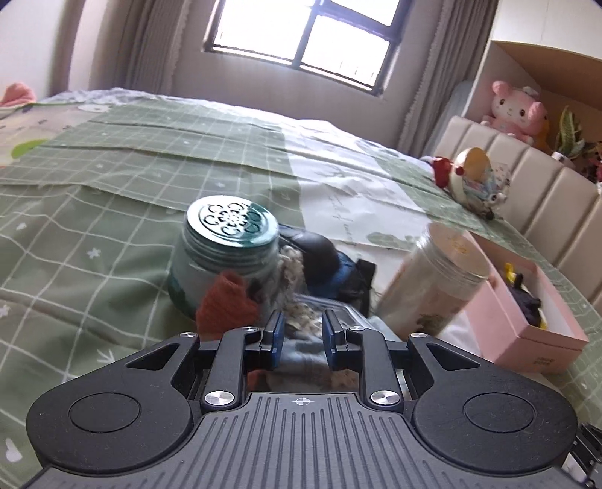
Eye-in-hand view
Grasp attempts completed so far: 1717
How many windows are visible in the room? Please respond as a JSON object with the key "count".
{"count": 1}
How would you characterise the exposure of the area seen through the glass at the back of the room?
That area is overexposed and appears almost entirely white.
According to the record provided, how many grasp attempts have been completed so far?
A total of 1717 grasp attempts have been completed so far.
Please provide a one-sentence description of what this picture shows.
A dark robotic gripper is positioned over a bed with green checked bedding, on which jars, a pink box and assorted small items are lying.
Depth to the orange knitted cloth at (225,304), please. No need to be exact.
Looks like 16 cm.
